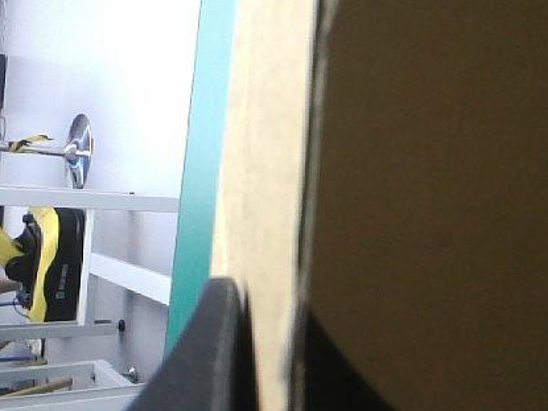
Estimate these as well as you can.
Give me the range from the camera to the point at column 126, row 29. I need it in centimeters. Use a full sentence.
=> The point at column 126, row 29 sits 284.8 centimeters from the camera.
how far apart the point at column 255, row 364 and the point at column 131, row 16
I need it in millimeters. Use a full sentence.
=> The 3D distance between the point at column 255, row 364 and the point at column 131, row 16 comes to 2918 millimeters.
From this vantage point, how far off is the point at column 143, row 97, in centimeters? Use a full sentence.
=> The z-distance from the camera to the point at column 143, row 97 is 268.5 centimeters.
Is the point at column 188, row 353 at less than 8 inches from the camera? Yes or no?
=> yes
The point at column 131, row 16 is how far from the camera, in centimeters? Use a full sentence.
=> The estimated depth of the point at column 131, row 16 from the camera is 281.2 centimeters.
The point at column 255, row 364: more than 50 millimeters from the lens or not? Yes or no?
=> yes
